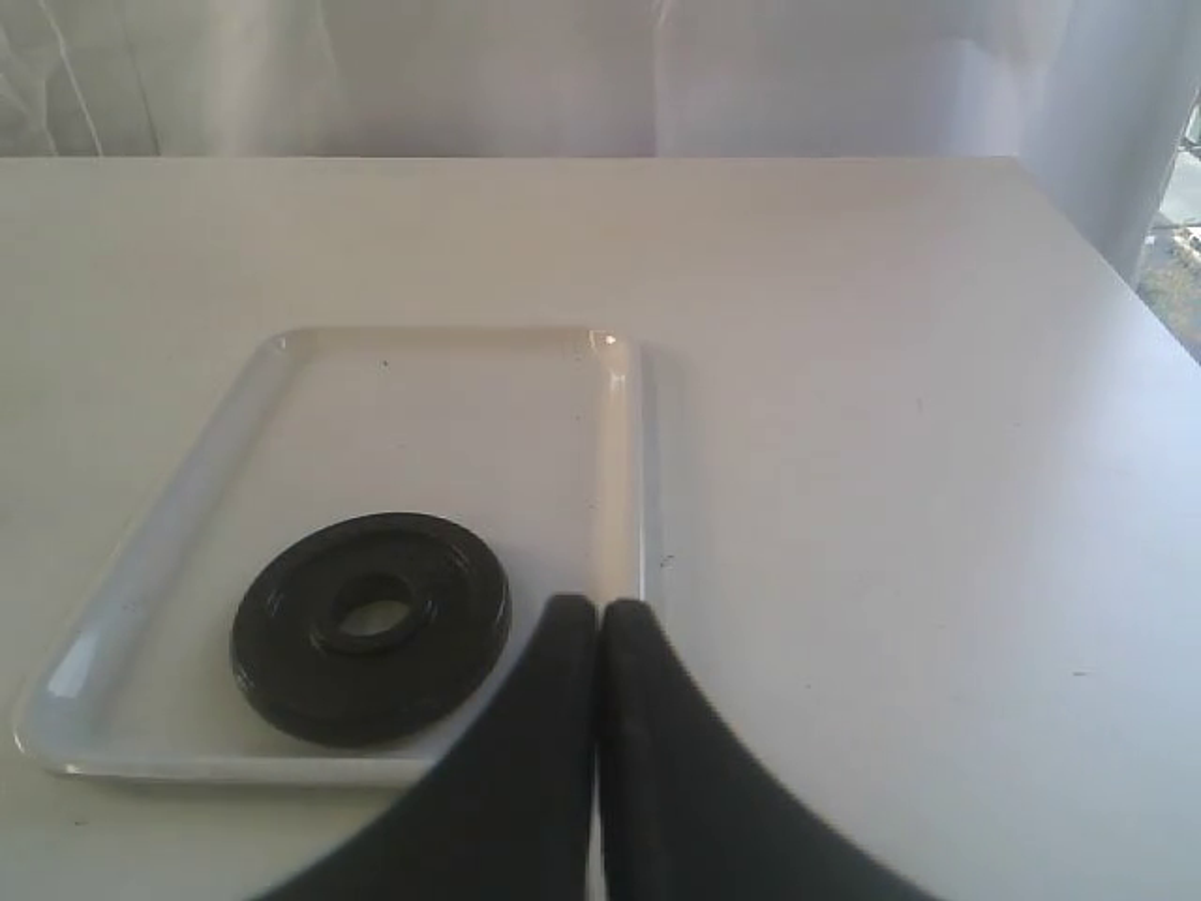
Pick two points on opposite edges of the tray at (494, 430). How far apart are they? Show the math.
Actual size: about 20.5 cm
Edges: (115, 556), (642, 556)
Size in the image = 642 - 115 = 527 px
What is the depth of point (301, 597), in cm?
33.1
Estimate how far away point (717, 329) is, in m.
0.49
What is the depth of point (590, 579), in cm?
35.0
